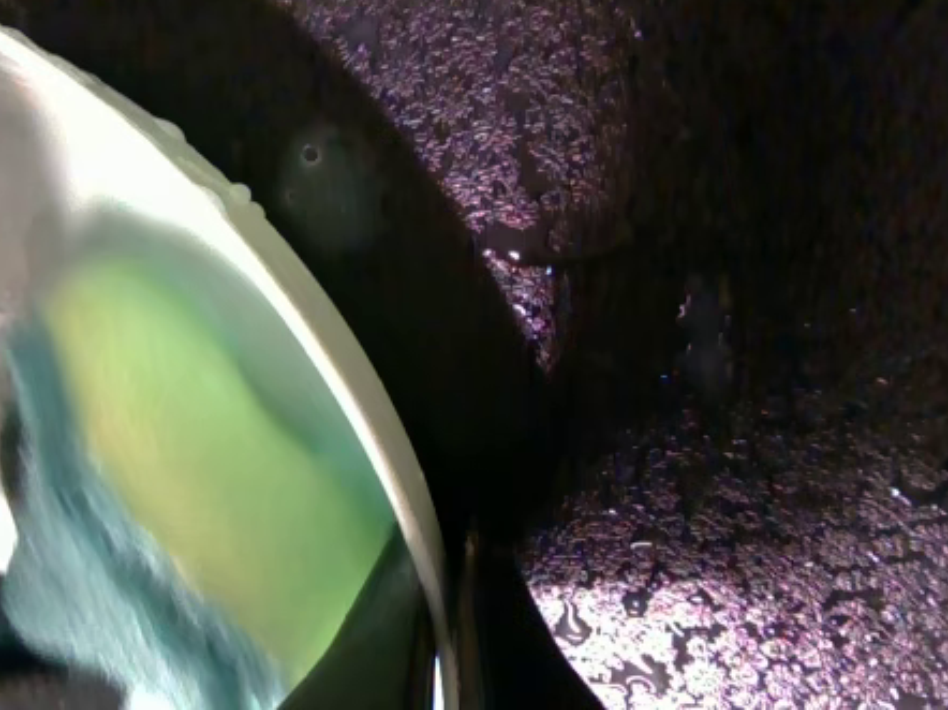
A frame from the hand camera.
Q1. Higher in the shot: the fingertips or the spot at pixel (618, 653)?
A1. the fingertips

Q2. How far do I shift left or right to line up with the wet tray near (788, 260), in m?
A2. right: 0.038 m

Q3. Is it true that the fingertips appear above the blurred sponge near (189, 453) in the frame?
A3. no

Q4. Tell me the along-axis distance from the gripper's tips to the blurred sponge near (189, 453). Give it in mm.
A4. 22 mm

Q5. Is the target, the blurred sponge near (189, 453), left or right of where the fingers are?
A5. left

